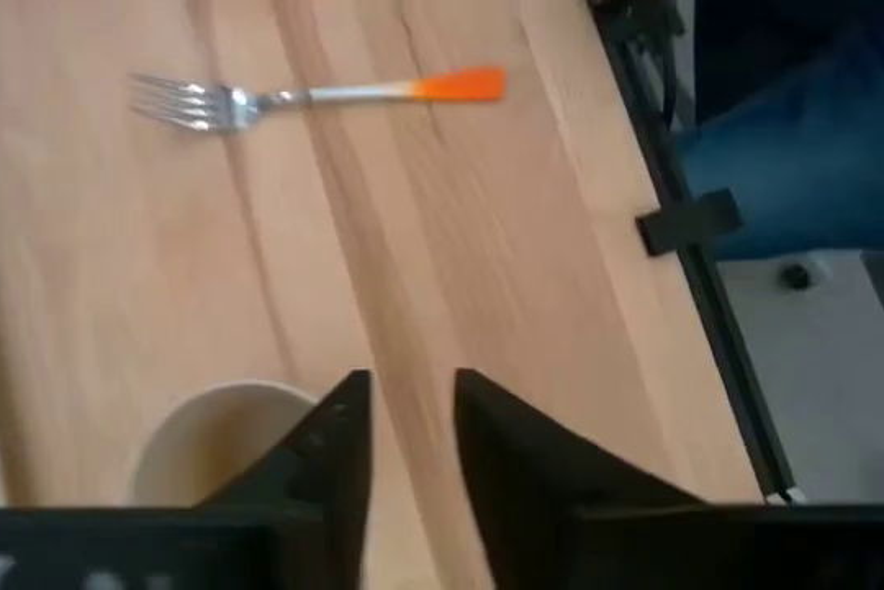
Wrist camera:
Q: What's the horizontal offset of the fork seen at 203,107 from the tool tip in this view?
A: left by 10.3 centimeters
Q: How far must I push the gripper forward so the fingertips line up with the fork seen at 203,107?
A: 22.1 centimeters
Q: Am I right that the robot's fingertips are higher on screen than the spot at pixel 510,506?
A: yes
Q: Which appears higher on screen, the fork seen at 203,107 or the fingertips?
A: the fork seen at 203,107
